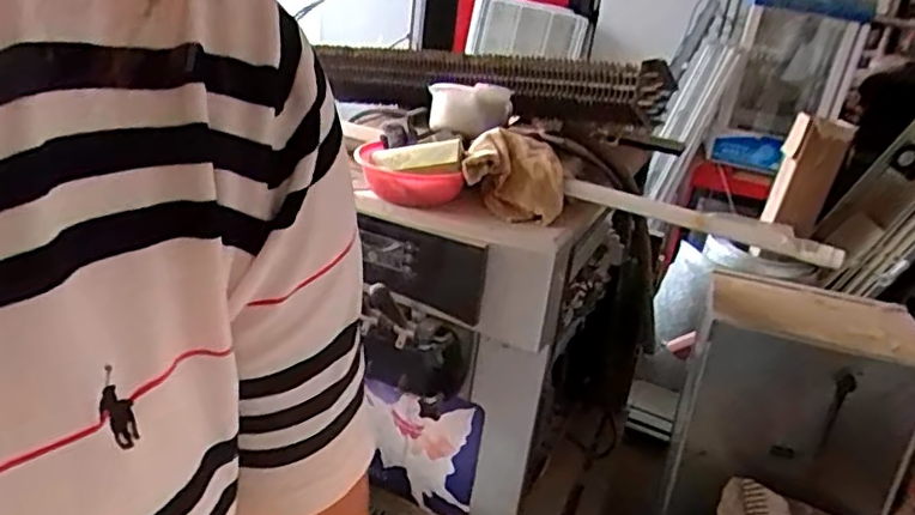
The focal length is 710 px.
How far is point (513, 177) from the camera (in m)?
1.02
